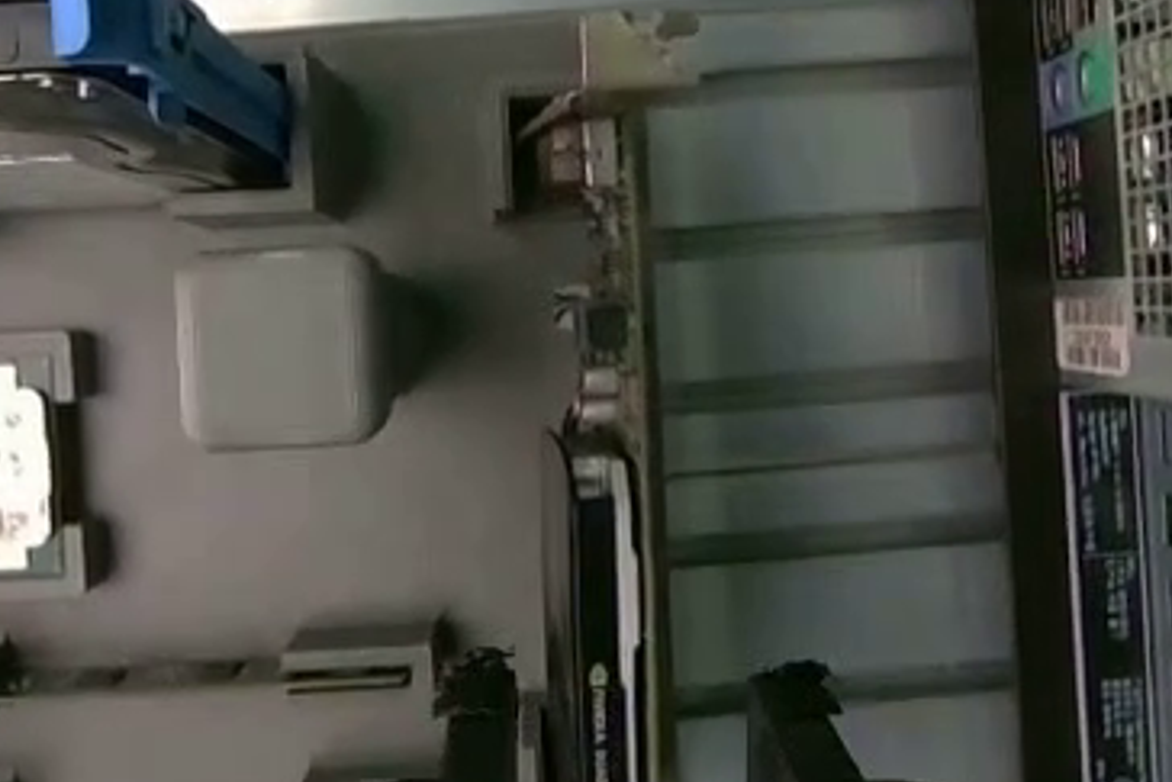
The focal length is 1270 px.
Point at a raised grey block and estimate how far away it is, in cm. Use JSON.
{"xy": [284, 342], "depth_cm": 18.0}
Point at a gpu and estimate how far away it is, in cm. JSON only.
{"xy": [600, 638], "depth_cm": 24.7}
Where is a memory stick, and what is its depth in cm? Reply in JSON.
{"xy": [149, 674], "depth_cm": 30.9}
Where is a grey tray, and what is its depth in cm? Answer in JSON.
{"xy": [181, 542], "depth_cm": 32.0}
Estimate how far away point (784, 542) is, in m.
0.328
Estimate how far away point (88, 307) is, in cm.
31.9
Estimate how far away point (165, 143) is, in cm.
21.8
